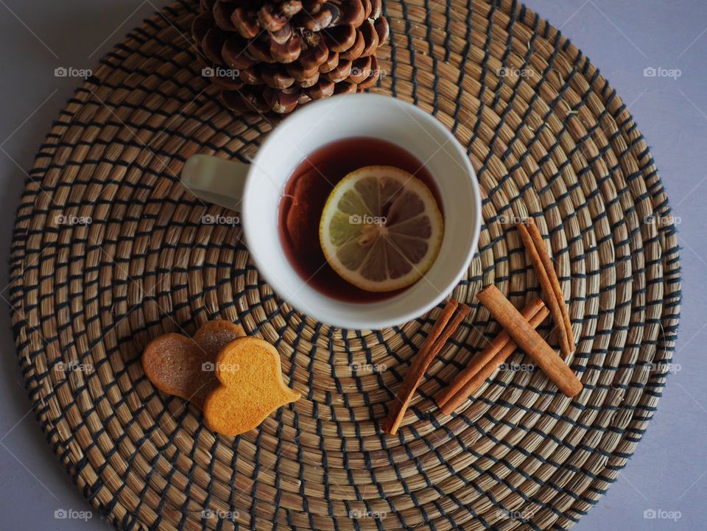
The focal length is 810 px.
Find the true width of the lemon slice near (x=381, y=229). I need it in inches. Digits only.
2.3
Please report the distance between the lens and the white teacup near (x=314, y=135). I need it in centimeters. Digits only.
36.5
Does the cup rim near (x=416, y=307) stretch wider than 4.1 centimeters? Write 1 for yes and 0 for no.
1
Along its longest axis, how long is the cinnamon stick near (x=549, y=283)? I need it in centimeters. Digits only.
7.1
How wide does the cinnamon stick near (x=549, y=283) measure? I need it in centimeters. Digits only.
0.9
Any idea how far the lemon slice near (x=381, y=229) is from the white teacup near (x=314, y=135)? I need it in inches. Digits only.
2.2
